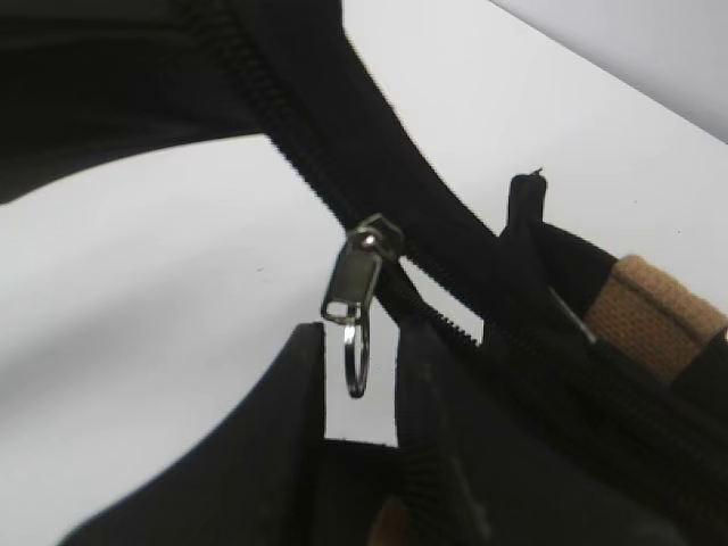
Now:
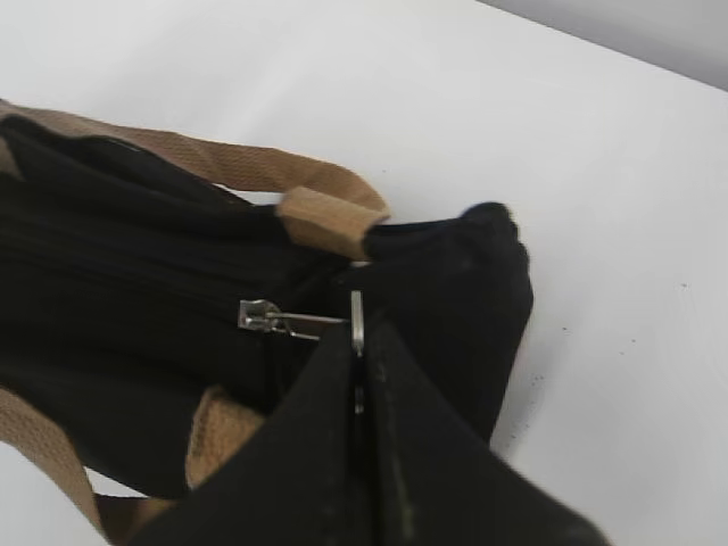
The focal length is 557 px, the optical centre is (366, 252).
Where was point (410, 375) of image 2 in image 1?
on the gripper
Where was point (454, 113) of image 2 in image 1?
out of view
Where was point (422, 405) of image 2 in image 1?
on the gripper
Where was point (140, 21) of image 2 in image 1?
[476, 134]
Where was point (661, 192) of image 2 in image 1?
out of view
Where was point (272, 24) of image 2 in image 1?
[637, 189]
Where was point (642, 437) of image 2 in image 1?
out of view
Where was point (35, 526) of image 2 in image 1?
out of view
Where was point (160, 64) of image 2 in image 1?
[492, 186]
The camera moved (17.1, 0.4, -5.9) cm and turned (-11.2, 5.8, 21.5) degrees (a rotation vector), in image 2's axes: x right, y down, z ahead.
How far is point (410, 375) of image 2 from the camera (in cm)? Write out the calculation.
Same point in image 1: it moves with the camera, so can't triangulate
Estimated depth ≈ 9.4 cm
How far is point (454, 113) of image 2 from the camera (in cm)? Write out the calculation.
Same point in image 1: out of view, so can't triangulate
Estimated depth ≈ 36.5 cm
